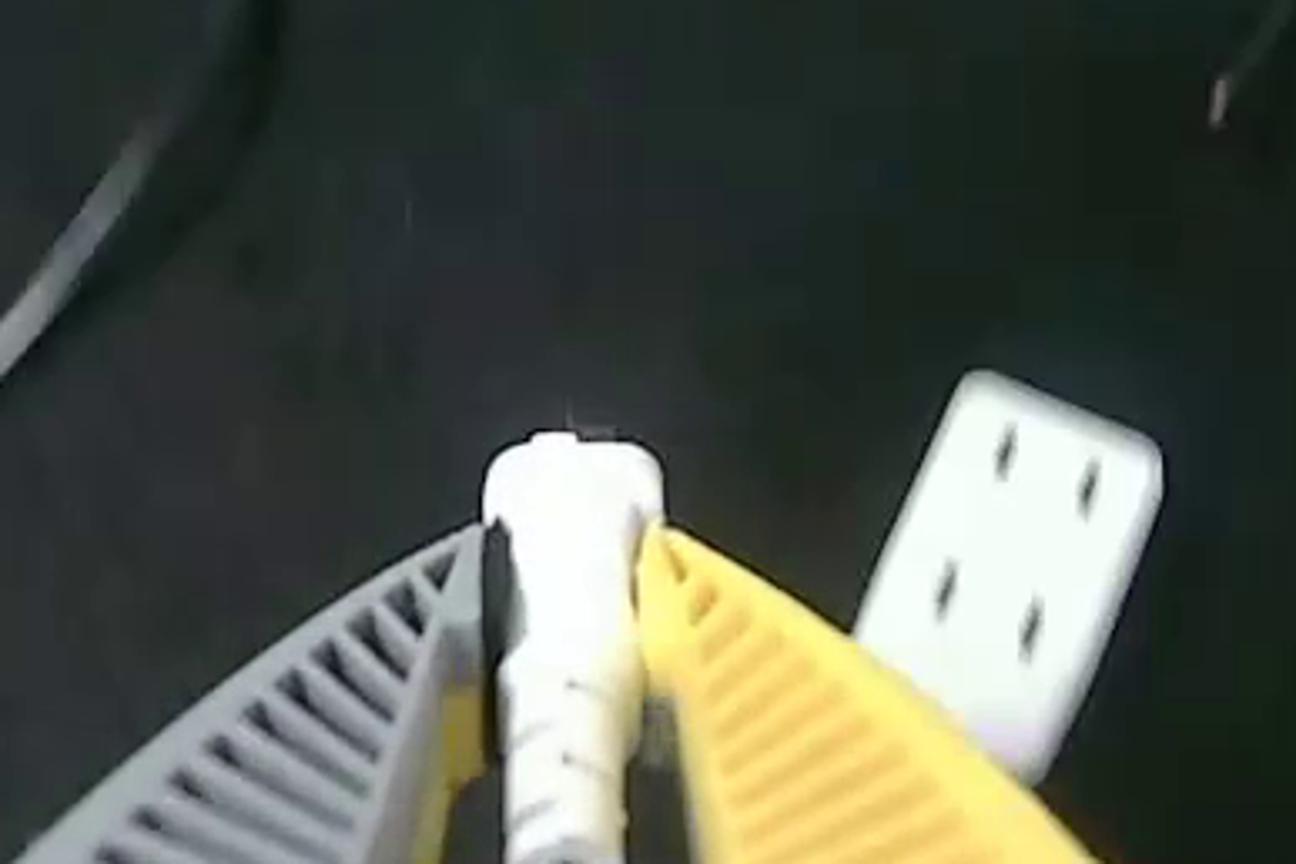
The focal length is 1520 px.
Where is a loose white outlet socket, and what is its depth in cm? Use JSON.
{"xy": [1016, 567], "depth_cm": 20.9}
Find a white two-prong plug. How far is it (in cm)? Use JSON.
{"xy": [574, 644], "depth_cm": 11.9}
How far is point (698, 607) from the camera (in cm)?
12.1
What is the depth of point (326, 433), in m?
0.23
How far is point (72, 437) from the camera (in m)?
0.24
